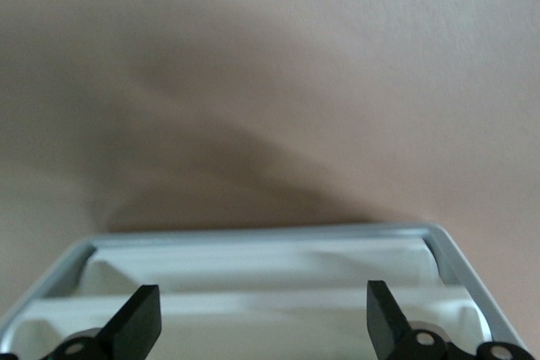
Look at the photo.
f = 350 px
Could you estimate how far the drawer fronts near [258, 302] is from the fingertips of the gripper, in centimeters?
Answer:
3.6
